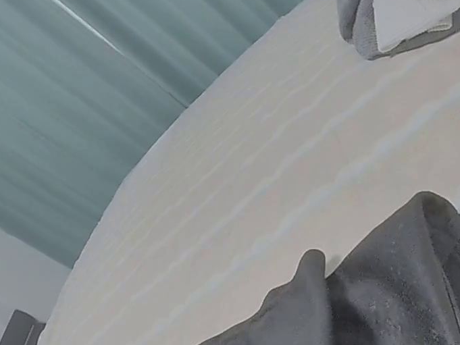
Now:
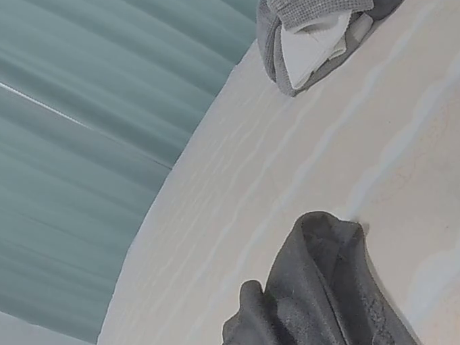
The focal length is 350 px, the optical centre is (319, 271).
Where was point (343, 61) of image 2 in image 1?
[444, 38]
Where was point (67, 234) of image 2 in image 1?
[63, 149]
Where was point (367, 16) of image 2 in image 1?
out of view
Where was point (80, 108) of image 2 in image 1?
[108, 22]
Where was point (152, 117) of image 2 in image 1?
[179, 48]
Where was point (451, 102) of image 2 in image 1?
out of view
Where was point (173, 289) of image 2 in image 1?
[181, 233]
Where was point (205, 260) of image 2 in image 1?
[231, 211]
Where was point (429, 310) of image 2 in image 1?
out of view
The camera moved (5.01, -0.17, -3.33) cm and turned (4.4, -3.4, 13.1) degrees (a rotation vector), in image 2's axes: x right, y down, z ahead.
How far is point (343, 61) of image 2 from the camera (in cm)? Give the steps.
In image 1: (444, 38)
Lens distortion: too large to triangulate
Depth ≈ 28.1 cm
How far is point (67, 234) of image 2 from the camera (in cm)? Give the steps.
In image 1: (63, 149)
Lens distortion: too large to triangulate
Depth ≈ 173.2 cm
